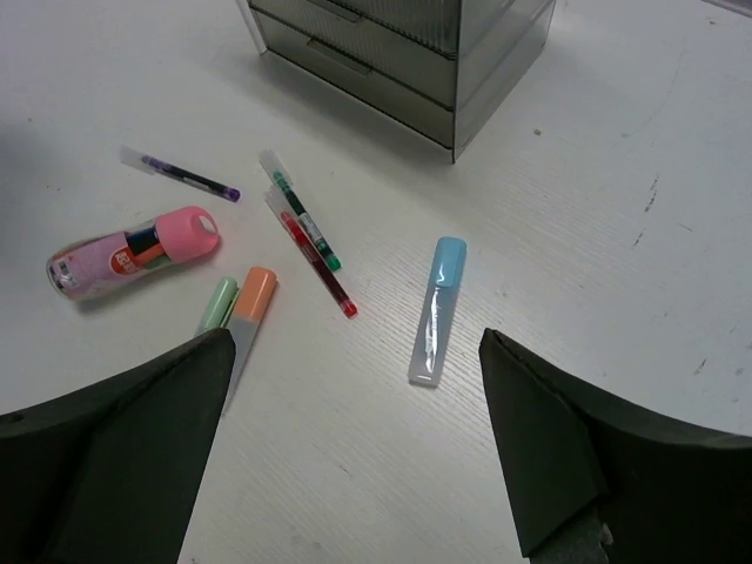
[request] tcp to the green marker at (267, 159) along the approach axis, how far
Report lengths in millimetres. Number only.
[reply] 285
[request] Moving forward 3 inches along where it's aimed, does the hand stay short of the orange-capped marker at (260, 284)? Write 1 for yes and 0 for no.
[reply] 1
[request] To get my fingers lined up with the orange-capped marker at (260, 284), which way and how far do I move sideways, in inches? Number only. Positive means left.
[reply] 3.5
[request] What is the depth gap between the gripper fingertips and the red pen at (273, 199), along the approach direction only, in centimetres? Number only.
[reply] 24.3
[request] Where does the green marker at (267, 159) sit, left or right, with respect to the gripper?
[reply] left
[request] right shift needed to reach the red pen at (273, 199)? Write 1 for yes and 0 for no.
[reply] 0
